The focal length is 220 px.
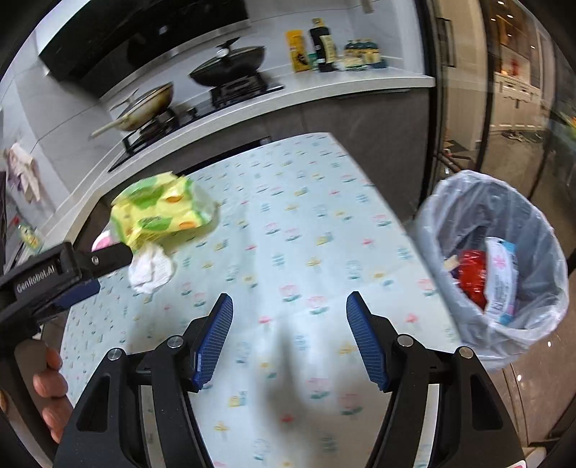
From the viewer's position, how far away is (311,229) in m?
0.268

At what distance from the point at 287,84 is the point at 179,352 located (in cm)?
86.6

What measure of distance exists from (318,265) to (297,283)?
2.9 centimetres

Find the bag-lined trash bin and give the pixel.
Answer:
(493, 266)

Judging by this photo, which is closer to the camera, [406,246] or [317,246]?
[406,246]

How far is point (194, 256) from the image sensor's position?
29.4 cm

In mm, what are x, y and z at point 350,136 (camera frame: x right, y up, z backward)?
(211, 363, -692)

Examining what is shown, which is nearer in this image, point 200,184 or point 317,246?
point 317,246

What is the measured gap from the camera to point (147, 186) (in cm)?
28.8

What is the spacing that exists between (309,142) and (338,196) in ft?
0.637

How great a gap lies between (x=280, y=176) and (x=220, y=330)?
30.7 centimetres

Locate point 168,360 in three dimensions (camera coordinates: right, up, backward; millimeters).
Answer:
(-43, -41, -62)

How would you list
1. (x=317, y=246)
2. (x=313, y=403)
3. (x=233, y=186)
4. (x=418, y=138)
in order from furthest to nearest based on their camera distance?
(x=418, y=138) → (x=233, y=186) → (x=317, y=246) → (x=313, y=403)

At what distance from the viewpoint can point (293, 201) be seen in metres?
0.311

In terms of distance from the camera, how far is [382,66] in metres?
0.676

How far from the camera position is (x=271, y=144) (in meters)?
0.463

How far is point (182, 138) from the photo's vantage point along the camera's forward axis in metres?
0.572

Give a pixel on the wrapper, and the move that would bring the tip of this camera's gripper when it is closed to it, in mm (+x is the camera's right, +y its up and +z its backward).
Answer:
[162,209], offset (-187, 85, -159)

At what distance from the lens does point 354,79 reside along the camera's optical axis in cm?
55.1

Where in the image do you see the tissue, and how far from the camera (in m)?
[151,270], 0.276 m
